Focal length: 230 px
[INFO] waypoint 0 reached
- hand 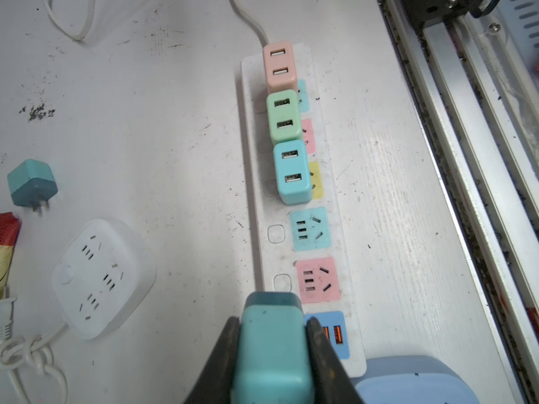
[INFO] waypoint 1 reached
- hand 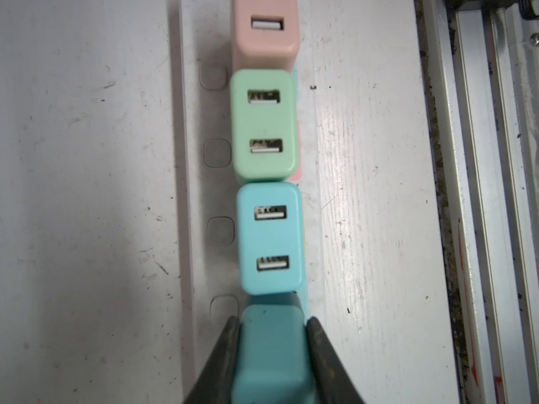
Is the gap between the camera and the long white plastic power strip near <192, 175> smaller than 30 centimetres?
yes
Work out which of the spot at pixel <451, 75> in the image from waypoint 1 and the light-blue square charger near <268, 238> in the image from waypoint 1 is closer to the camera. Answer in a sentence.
It's the light-blue square charger near <268, 238> in the image from waypoint 1.
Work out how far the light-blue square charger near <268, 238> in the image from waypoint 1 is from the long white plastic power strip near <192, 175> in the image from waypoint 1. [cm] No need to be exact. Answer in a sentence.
It's about 7 centimetres.
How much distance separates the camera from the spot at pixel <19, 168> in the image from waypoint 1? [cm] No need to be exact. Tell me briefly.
Maybe 15 centimetres.
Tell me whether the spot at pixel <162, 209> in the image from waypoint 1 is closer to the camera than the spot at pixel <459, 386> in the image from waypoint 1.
yes
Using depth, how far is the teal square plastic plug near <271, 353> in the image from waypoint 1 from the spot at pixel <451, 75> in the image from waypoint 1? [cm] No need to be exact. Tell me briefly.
Best guess: 22 centimetres.
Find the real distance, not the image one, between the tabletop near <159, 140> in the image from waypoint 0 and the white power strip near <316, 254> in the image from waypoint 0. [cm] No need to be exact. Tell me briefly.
Just about 23 centimetres.
